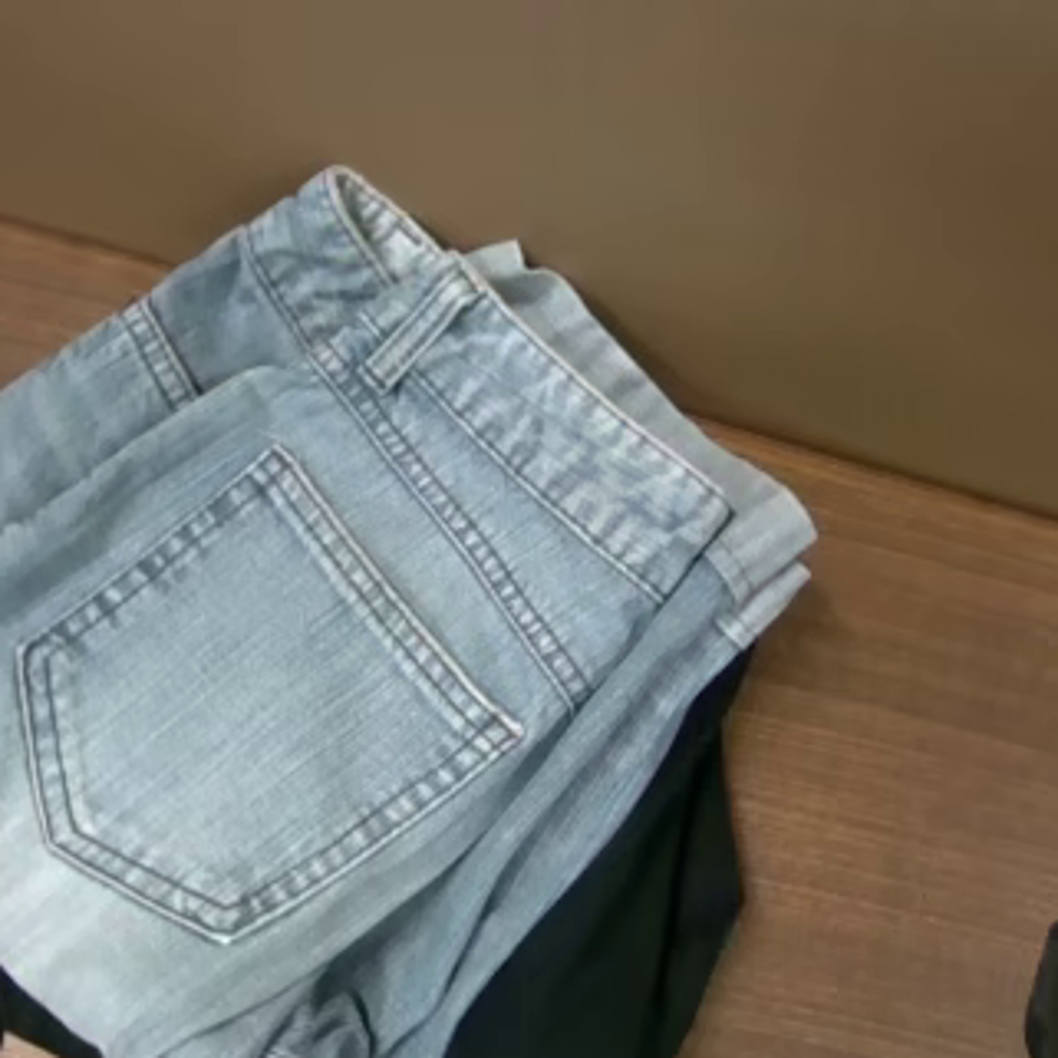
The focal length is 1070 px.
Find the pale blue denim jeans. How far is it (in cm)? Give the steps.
Pixel: (291, 604)
Edges: (21, 379), (561, 887)
Apparent span = √((561 − 21)² + (887 − 379)²) = 741 px
Actual span ≈ 24.8 cm
Distance = focal length × actual span ÷ apparent span = 1070 × 24.8 ÷ 741 = 35.8 cm
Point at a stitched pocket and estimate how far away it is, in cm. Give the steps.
Pixel: (262, 723)
Edges: (67, 855), (397, 593)
Apparent span = √((397 − 67)² + (855 − 593)²) = 421 px
Actual span ≈ 12.9 cm
Distance = focal length × actual span ÷ apparent span = 1070 × 12.9 ÷ 421 = 32.8 cm
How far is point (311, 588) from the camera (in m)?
0.351
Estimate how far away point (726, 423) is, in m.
0.445
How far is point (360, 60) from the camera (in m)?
0.305
